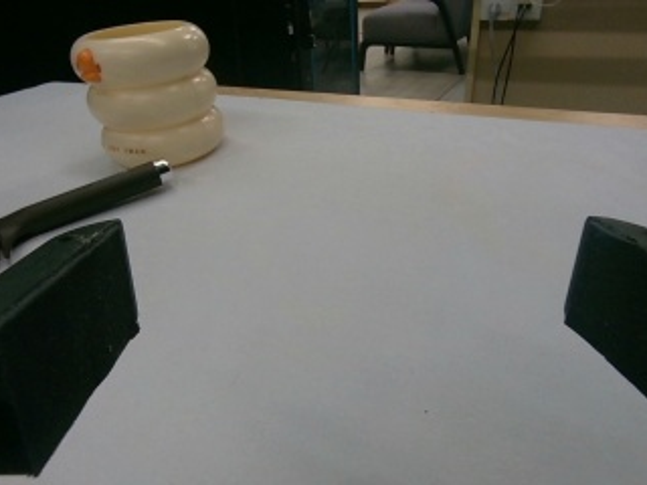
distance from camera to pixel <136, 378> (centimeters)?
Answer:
18.0 cm.
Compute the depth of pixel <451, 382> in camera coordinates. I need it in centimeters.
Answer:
16.7 cm.
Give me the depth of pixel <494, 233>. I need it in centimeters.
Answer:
24.5 cm.
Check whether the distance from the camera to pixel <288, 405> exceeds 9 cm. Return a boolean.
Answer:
True
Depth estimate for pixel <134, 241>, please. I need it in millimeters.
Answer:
270 mm.
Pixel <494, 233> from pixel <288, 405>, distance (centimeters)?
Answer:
15.0 cm.
